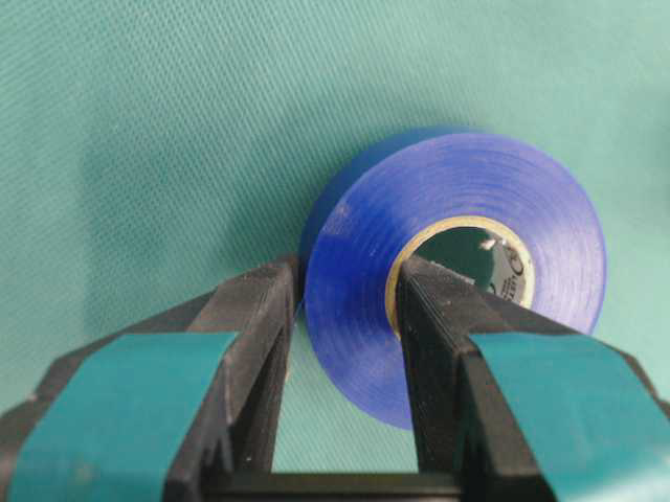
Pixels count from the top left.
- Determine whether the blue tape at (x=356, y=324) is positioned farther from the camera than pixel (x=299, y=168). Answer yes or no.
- no
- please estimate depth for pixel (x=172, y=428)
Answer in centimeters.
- around 7.5 cm
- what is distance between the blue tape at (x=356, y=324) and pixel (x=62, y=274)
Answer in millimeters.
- around 74 mm
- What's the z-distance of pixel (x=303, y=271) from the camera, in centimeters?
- around 15.4 cm
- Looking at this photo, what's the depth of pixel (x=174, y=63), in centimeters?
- around 15.7 cm
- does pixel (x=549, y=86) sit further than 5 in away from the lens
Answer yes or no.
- yes
